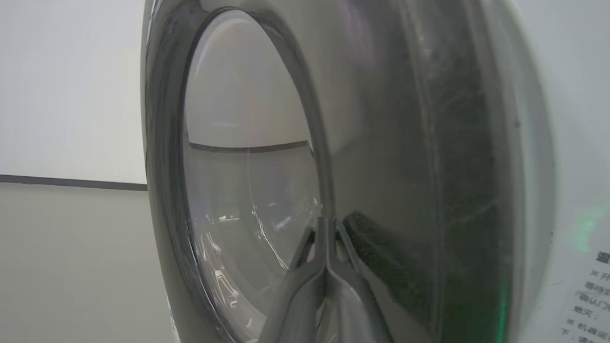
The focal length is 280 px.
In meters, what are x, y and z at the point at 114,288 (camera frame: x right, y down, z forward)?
(-0.481, 0.297, 0.706)

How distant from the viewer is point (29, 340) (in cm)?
55.6

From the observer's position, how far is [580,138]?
0.10 m

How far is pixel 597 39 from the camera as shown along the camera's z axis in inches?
3.61

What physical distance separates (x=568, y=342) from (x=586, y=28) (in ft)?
0.41

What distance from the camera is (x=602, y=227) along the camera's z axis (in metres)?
0.10

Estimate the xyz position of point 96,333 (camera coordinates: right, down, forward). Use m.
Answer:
(-0.448, 0.347, 0.591)

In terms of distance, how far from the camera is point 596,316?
9.8 centimetres

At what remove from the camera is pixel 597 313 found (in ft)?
0.32

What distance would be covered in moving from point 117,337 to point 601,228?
777 mm

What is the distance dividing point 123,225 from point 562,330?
115.9 cm

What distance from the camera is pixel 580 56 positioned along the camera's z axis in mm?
96

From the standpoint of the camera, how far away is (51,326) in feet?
1.95

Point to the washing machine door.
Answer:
(385,118)
